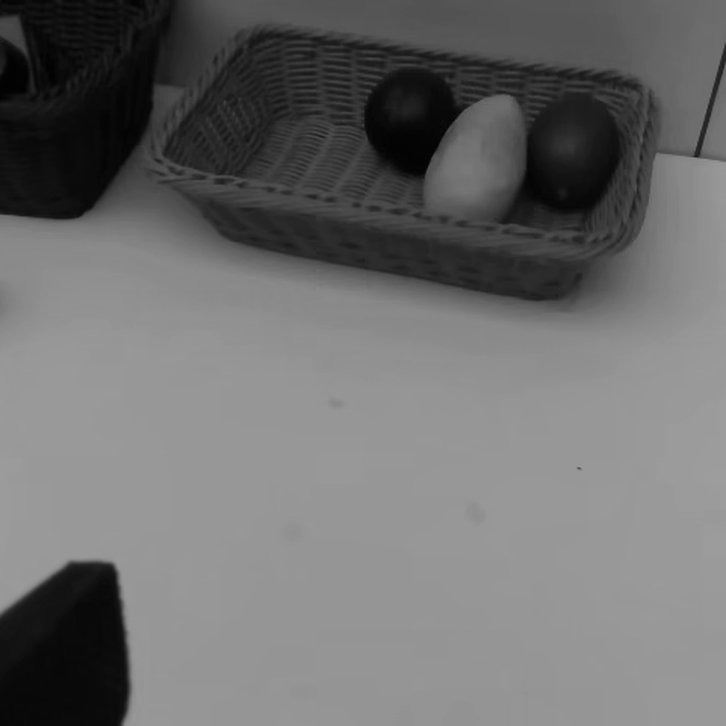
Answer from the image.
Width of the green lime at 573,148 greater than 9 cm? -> no
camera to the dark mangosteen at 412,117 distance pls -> 59.9 cm
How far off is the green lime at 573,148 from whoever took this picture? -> 57.5 cm
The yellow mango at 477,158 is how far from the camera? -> 55.3 cm
